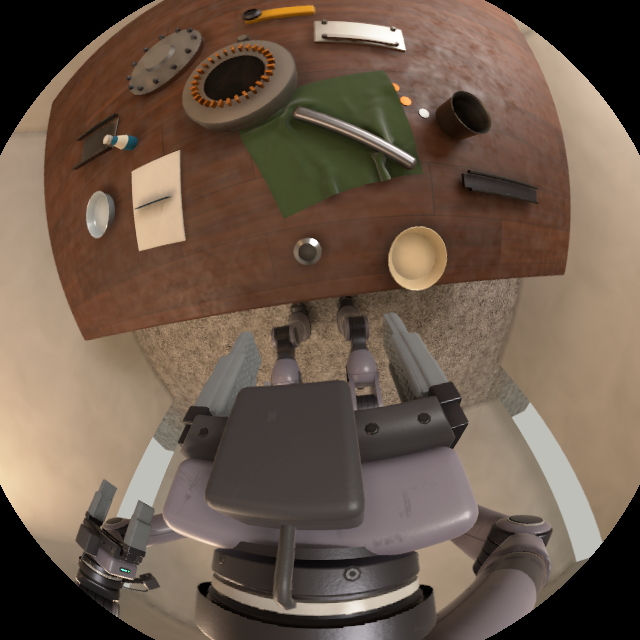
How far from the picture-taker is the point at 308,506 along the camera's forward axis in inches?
1.06

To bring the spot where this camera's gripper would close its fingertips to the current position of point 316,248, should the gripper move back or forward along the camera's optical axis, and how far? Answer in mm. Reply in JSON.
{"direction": "forward", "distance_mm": 282}

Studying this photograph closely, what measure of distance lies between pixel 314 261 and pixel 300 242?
0.051 meters

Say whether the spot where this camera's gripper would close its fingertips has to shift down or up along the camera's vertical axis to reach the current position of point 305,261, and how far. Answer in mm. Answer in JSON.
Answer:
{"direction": "up", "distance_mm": 139}

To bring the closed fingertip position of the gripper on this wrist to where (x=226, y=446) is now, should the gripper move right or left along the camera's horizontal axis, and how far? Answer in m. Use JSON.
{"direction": "left", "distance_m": 0.019}

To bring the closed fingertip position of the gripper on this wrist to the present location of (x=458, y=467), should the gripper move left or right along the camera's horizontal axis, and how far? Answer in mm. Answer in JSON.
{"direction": "right", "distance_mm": 40}

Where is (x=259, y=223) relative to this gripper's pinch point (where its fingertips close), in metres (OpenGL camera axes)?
(-0.132, 0.226, -0.275)

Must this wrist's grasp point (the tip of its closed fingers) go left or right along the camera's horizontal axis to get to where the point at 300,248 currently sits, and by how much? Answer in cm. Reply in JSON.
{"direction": "left", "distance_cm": 4.1}

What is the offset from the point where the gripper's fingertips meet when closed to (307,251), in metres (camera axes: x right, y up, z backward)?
(-0.026, 0.164, -0.301)

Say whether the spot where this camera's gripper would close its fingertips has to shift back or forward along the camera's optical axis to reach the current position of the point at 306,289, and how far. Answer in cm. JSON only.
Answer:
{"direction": "forward", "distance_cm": 34.9}

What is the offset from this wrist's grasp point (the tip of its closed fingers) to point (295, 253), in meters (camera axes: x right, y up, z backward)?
(-0.051, 0.156, -0.290)

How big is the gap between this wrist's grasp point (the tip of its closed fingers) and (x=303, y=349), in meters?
1.364

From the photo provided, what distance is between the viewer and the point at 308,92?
28.3cm

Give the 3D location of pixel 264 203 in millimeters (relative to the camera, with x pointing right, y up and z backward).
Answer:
(-120, 252, -412)

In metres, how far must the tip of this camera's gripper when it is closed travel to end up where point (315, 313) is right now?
1.216

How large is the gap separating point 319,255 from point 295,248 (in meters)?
0.054

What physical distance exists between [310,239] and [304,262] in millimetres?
52

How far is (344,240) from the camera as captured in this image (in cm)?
45.2

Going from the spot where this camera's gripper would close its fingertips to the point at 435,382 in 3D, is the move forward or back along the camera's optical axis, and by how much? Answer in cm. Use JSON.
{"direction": "back", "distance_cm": 7.4}

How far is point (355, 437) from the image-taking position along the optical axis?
4.0 cm
